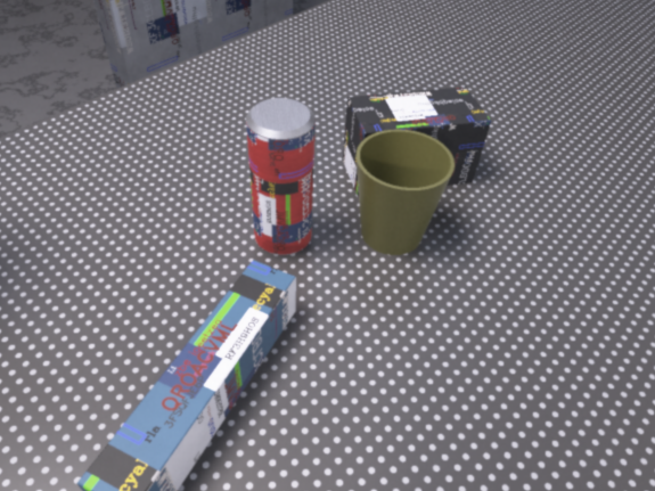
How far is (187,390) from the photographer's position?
0.359 m

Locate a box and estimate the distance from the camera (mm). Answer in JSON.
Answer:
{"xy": [189, 401], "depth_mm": 353}

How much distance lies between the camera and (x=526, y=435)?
0.395 meters

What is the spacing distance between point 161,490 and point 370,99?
39.3 centimetres

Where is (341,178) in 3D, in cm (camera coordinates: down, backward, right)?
(-7.1, -58.8, 1.5)

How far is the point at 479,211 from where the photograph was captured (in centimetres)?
56.2

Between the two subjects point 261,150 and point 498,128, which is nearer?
point 261,150

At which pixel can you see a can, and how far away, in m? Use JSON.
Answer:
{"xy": [281, 173], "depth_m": 0.434}

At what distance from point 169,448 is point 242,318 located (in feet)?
0.340

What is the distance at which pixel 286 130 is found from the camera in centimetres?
41.2

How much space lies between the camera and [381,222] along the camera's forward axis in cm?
48.1

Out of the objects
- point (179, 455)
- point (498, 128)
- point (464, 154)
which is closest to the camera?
point (179, 455)

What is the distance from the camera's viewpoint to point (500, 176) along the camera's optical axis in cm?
60.3

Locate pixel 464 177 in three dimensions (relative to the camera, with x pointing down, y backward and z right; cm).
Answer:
(-7.2, -58.3, 14.4)

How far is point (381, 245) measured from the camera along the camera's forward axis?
50.6 centimetres

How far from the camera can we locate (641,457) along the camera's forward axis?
38.7 cm

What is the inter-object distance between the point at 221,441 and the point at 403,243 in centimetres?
23.1

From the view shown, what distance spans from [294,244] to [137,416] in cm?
20.6

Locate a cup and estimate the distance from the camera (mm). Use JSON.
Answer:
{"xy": [394, 206], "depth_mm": 459}
